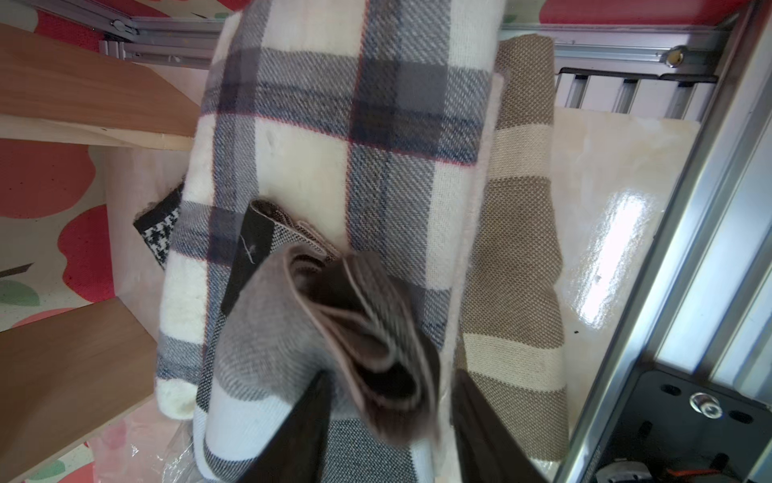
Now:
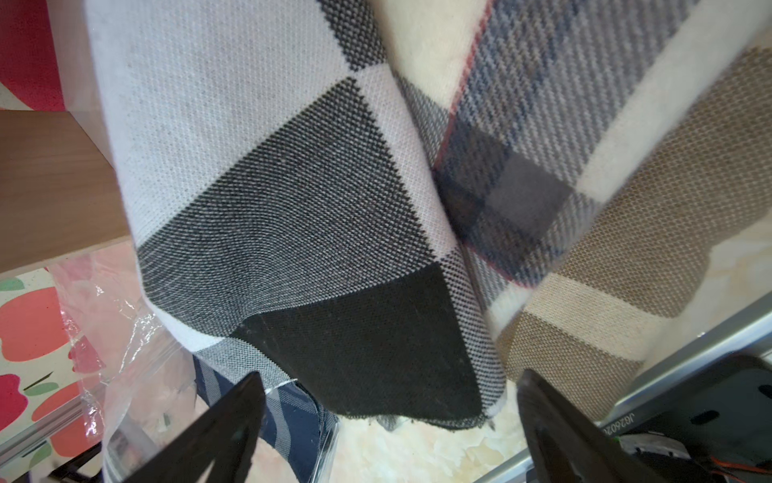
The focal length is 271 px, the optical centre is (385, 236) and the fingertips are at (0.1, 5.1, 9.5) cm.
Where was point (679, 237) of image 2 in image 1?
[522, 289]
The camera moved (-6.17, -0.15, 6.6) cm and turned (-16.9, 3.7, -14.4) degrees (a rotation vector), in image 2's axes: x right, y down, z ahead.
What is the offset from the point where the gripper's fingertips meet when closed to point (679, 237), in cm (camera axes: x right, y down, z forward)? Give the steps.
In image 1: (522, 289)
Lens distortion: small
With the camera's turn undone = (522, 289) rotated by (16.9, -3.7, 14.4) degrees = (491, 237)
Parallax in x = 491 - 679 = -188 px
Pixels from centre = 491 - 385 = 106 px
Depth = (focal length · move right - pixels from centre · move ahead) / parallax = (271 · (-6.17) - 106 · 6.6) / (-188) = (-1672.07 - 699.6) / (-188) = -2371.67 / (-188) = 12.6 cm
Right of the camera = (x - centre x) · depth / focal length = (679 - 385) · 12.6 / 271 = 13.7 cm
Down from the camera = (y - centre y) · depth / focal length = (237 - 236) · 12.6 / 271 = 0.0 cm
Offset = (right, down, depth) - fingertips = (13.7, 0.0, 12.6) - (0.1, 5.1, 9.5) = (13.6, -5.1, 3.1) cm
Between the fingers? no
